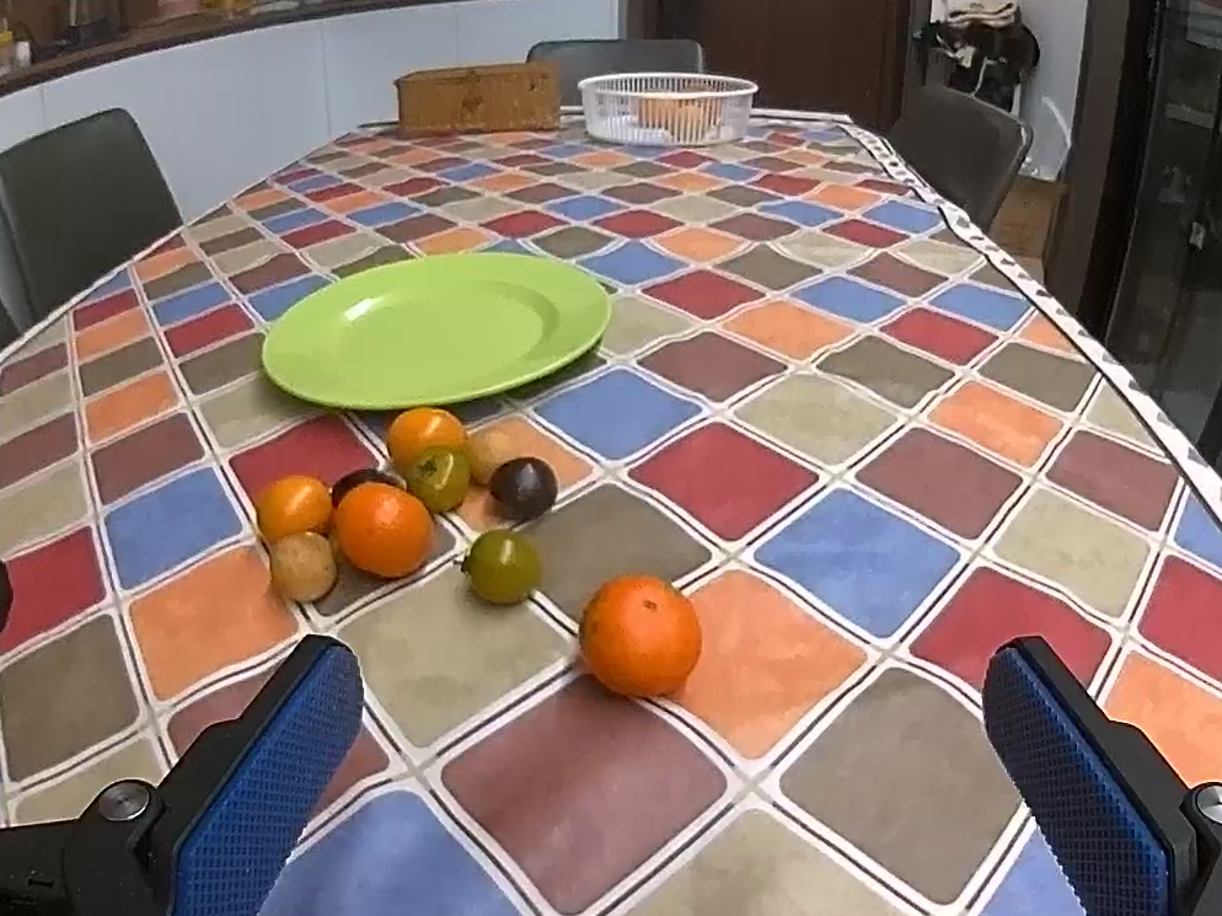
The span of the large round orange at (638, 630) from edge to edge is 3.9 cm.
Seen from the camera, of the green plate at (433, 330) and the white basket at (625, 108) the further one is the white basket.
